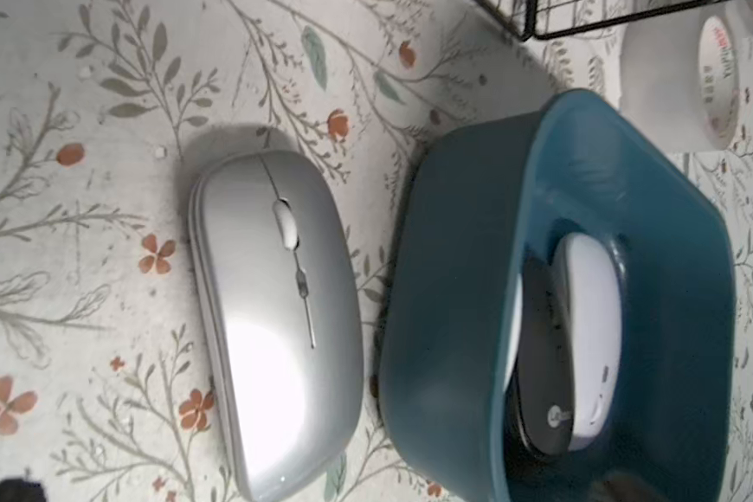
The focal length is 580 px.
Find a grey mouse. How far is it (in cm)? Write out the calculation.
Position in the image: (267, 235)
Opposite edges: (255, 154), (308, 482)
Size in the image = sqrt((308 - 255)**2 + (482 - 154)**2) = 332 px
Physical size ~ 10.6 cm
Depth = focal length * physical size / size in the image = 580 * 10.6 / 332 = 18.5 cm
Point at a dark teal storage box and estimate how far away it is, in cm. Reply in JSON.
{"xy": [556, 170], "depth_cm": 30.2}
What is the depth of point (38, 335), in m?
0.16
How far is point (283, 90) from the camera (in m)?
0.21
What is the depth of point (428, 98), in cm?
26.8
